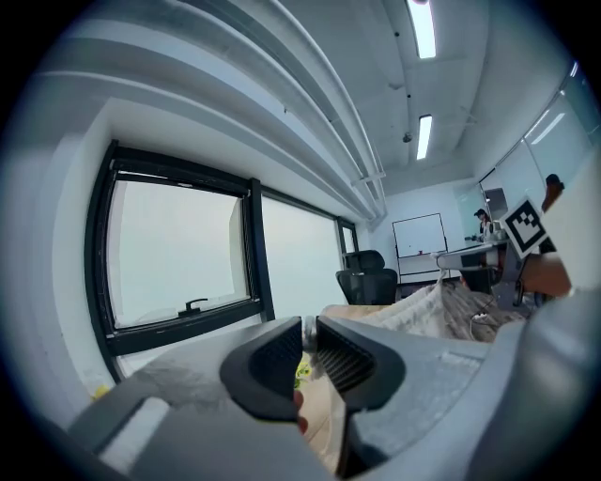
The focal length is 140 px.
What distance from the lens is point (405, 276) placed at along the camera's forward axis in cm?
303.9

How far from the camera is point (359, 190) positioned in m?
1.861

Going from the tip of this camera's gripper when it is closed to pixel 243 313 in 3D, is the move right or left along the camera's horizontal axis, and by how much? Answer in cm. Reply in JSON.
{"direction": "left", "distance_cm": 37.7}

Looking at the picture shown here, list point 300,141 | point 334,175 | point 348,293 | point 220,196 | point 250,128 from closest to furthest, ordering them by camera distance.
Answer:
point 250,128 < point 220,196 < point 300,141 < point 348,293 < point 334,175

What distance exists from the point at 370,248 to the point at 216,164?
3.042 meters

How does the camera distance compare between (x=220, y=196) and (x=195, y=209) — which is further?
(x=220, y=196)

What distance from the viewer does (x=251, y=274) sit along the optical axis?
0.876 metres

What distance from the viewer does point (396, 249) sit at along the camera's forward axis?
10.212ft

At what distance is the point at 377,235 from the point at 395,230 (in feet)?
1.561

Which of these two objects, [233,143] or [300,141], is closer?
[233,143]

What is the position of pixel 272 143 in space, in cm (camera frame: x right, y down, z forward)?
(-21.5, -68.7, 83.0)

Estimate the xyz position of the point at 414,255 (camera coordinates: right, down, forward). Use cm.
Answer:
(261.0, 25.9, 285.8)

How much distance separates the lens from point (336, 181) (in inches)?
64.77

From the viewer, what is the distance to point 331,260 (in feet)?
6.374

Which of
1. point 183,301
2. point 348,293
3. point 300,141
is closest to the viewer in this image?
point 183,301

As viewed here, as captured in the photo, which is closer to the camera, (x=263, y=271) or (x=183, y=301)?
(x=183, y=301)

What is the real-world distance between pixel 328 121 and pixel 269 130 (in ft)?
1.299

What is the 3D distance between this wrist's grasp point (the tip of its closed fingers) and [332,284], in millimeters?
1860

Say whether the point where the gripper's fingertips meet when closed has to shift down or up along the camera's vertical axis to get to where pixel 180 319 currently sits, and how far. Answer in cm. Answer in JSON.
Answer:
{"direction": "down", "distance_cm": 31.5}

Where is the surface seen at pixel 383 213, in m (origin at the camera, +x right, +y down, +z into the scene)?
(2.017, -0.778, 3.294)

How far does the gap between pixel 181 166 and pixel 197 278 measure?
629 mm

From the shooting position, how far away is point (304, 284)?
1.359 meters

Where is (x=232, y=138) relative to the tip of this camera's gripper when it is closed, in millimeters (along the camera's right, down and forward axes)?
(-367, -581, 454)

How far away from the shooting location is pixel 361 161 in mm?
1292

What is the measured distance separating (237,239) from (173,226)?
0.395 metres

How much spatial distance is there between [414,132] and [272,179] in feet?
9.759

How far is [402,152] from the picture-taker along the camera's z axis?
100.85 inches
